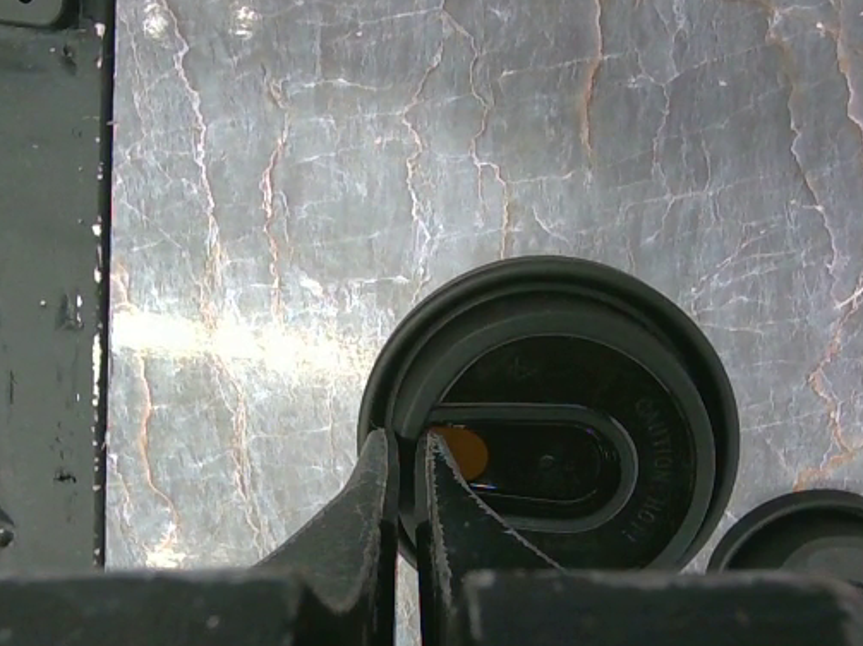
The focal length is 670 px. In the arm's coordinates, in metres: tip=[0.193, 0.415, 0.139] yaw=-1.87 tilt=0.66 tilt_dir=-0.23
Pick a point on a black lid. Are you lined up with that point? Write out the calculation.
Black lid: at (839, 535)
Where the gripper would land if lowered straight down: (429, 344)
Error right in the picture ≈ 0.160 m
Error up in the picture ≈ -0.071 m
Picture right, in the arm's axes = (cos(yaw), sin(yaw)) = (cos(-1.87), sin(-1.87)) = (-0.295, -0.956)
Picture up, in the arm's axes = (-sin(yaw), cos(yaw)) = (0.956, -0.295)
Move = error right × picture right + error up × picture up = 0.160 × (-0.295, -0.956) + (-0.071) × (0.956, -0.295) = (-0.115, -0.132) m
Target = tip + move = (0.193, 0.415) + (-0.115, -0.132) = (0.078, 0.283) m
Length of the move = √((-0.115)² + (-0.132)²) = 0.175 m
Lined up (within 0.02 m)? 0.175 ≥ 0.02, so no
